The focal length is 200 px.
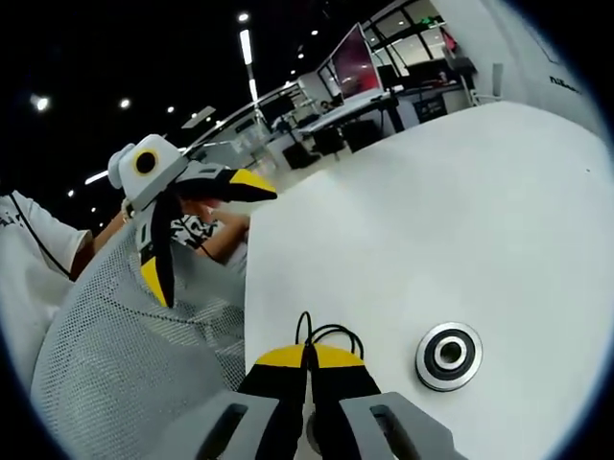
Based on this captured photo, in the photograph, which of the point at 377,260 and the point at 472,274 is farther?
the point at 377,260

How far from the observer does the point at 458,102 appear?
1147 millimetres

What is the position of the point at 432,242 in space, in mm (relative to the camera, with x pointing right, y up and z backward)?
(114, -1, -166)

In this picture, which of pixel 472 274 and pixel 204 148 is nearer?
pixel 472 274

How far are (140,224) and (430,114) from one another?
6.575 feet

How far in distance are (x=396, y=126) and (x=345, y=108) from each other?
0.181 meters

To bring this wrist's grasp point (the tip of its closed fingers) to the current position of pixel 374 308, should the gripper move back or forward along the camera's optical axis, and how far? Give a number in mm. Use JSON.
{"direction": "forward", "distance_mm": 26}

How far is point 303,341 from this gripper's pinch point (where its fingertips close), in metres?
0.042

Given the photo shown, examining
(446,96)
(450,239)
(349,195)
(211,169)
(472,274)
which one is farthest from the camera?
(446,96)

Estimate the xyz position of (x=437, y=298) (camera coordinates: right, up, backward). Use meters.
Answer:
(0.096, -0.043, -0.127)

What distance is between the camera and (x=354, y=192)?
0.311 meters

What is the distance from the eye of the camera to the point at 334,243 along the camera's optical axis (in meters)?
0.238

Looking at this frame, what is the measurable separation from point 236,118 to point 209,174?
14.076ft

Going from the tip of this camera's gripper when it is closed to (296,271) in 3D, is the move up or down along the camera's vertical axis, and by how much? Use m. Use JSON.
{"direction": "up", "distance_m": 0.027}

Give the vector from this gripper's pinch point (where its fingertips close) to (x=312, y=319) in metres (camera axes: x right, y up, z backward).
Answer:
(-0.002, -0.008, -0.048)

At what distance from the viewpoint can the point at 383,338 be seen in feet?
0.423

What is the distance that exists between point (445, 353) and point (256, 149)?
13.730ft

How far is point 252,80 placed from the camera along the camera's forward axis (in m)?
2.875

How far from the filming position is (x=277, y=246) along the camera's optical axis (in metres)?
0.298

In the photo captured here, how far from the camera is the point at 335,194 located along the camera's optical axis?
0.339 meters

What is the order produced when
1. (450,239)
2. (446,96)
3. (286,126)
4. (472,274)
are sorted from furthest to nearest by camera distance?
(286,126) > (446,96) > (450,239) > (472,274)

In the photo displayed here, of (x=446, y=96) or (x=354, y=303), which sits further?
(x=446, y=96)

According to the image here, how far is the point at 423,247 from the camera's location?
0.551ft

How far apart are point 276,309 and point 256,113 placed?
172.06 inches

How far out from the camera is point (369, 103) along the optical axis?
1.380ft

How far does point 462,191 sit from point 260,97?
4503 mm

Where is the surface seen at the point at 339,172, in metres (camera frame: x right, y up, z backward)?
(0.061, 0.148, -0.409)
